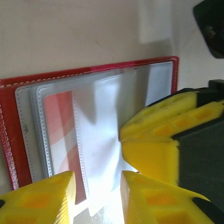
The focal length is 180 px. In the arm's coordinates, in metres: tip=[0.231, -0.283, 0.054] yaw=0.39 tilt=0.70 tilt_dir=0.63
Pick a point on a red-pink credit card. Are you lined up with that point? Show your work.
Red-pink credit card: at (60, 133)
Going straight down, the gripper lands at: (66, 155)
Gap right in the image ≈ -0.003 m
Gap up in the image ≈ 0.016 m
Image right, in the arm's axes = (cos(yaw), sin(yaw)) = (cos(0.39), sin(0.39)) = (0.925, 0.380)
Image up, in the arm's axes = (-sin(yaw), cos(yaw)) = (-0.380, 0.925)
Move = gap right × image right + gap up × image up = -0.003 × (0.925, 0.380) + 0.016 × (-0.380, 0.925) = (-0.009, 0.014) m
Target = tip + move = (0.231, -0.283) + (-0.009, 0.014) = (0.222, -0.269) m
Length of the move = √((-0.009)² + 0.014²) = 0.017 m
Lined up (within 0.02 m)? 0.017 < 0.02, so yes
